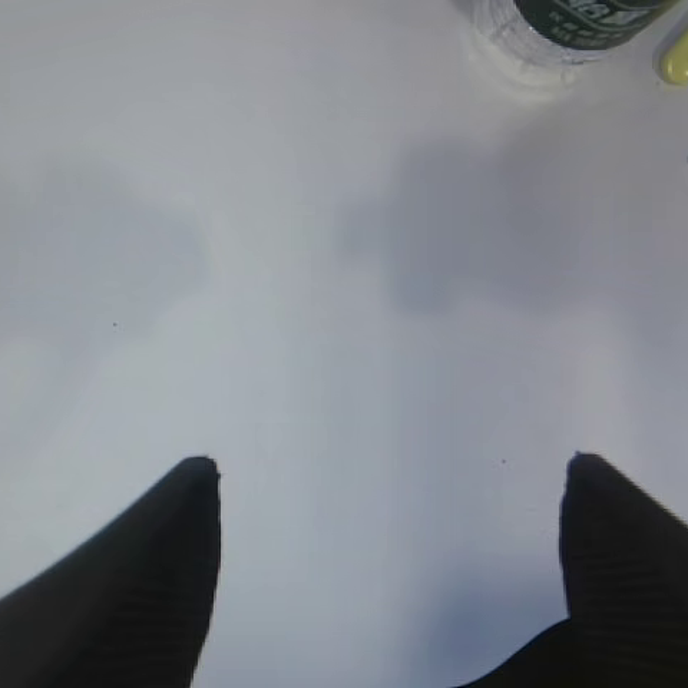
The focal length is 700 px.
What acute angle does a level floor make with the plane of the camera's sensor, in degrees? 6
